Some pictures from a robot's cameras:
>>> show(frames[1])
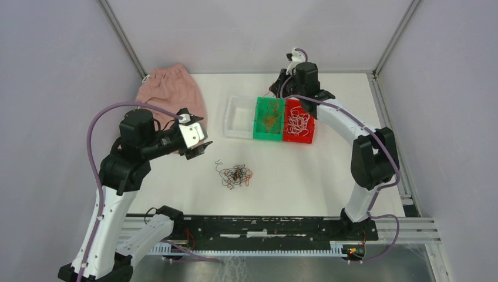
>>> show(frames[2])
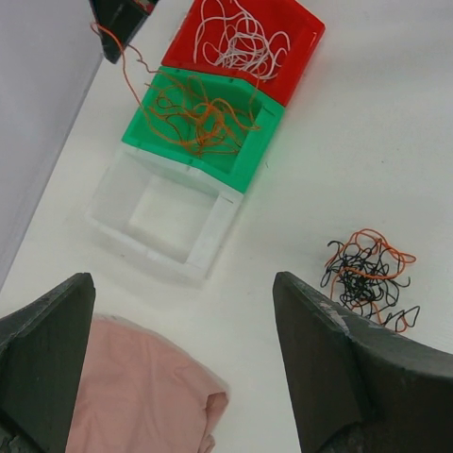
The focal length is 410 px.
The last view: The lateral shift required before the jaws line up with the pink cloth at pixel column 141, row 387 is 56 millimetres to the left.
